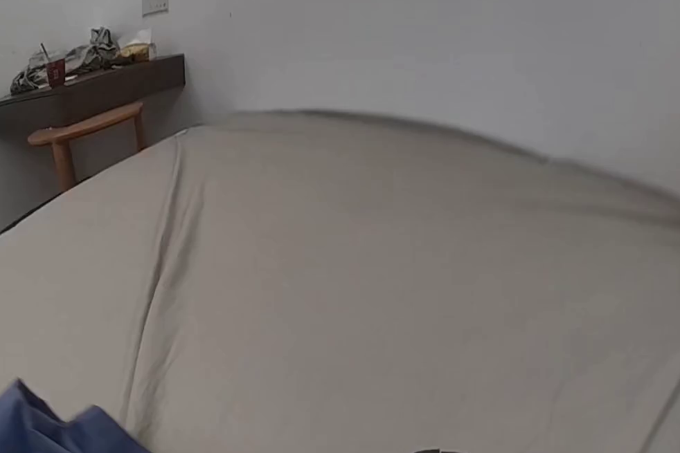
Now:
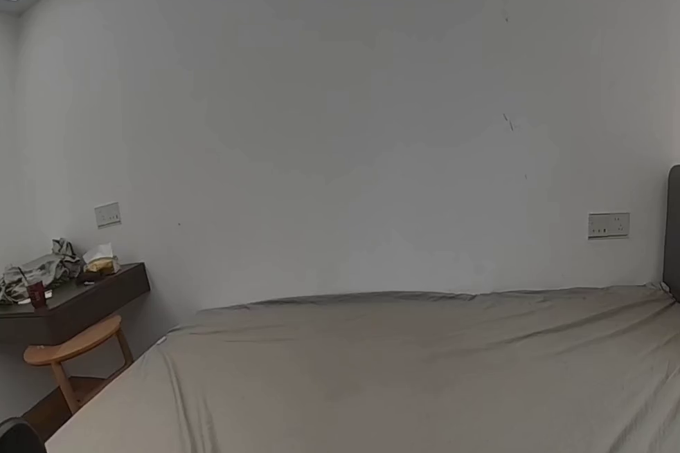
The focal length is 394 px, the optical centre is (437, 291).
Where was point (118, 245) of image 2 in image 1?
[158, 32]
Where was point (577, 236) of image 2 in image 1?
[676, 131]
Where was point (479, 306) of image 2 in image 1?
[550, 168]
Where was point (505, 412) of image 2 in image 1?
[566, 282]
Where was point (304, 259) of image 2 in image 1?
[363, 70]
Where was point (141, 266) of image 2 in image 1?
[180, 58]
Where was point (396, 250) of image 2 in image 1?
[471, 83]
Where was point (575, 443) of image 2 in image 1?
[646, 347]
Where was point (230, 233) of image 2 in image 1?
[286, 29]
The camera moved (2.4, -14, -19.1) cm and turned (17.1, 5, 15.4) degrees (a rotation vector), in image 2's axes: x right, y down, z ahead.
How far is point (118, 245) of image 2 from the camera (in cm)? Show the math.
Match in image 1: (158, 32)
Lens distortion: too large to triangulate
Estimated depth ≈ 145.2 cm
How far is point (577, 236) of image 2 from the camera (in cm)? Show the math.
Match in image 1: (676, 131)
Lens distortion: too large to triangulate
Estimated depth ≈ 146.8 cm
